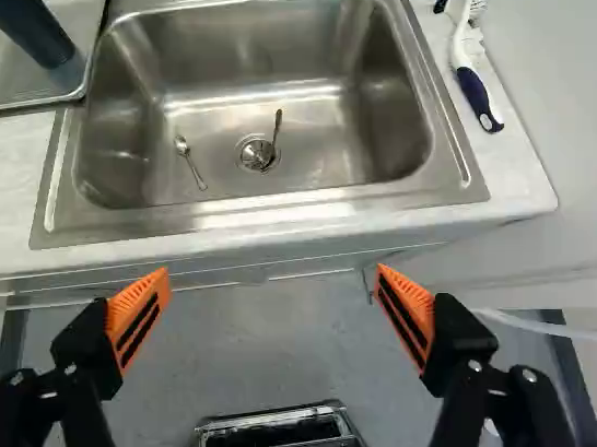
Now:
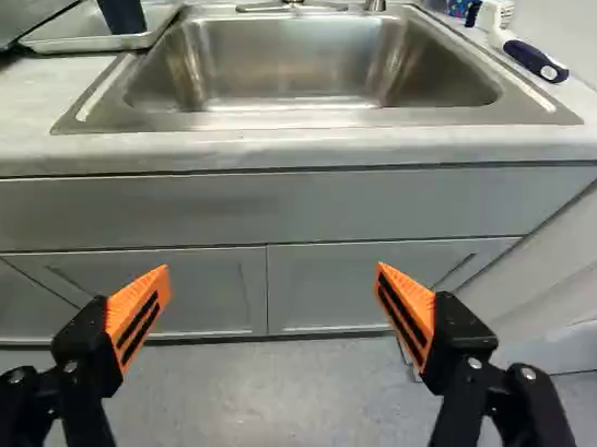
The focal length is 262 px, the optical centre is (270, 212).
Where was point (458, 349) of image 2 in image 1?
on the gripper
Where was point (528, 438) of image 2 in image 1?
on the gripper
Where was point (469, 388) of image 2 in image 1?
on the gripper
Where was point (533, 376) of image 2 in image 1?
on the gripper
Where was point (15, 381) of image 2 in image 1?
on the gripper
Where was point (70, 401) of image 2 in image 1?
on the gripper
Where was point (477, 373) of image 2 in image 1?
on the gripper
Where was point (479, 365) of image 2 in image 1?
on the gripper
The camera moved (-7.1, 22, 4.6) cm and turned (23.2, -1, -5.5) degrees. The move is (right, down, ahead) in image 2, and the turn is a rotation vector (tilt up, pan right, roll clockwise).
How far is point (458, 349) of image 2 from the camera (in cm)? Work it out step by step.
In image 1: it moves with the camera, so can't triangulate
Depth by eye ≈ 10.7 cm
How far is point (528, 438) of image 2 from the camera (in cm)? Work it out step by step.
In image 1: it moves with the camera, so can't triangulate
Depth by eye ≈ 8.2 cm
